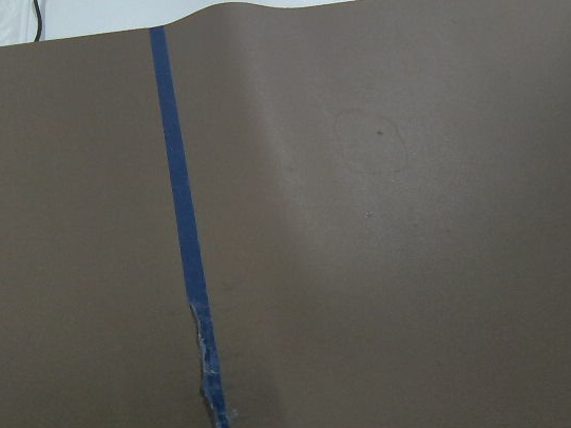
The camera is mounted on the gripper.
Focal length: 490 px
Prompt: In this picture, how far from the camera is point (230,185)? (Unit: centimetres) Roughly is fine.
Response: 27 cm

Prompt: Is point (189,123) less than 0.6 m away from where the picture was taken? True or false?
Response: true

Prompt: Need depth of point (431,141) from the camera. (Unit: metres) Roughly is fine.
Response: 0.29 m

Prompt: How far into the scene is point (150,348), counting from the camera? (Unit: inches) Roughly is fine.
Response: 9 in

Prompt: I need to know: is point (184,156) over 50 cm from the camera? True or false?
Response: false

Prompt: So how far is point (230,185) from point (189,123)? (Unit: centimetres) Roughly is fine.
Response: 5 cm

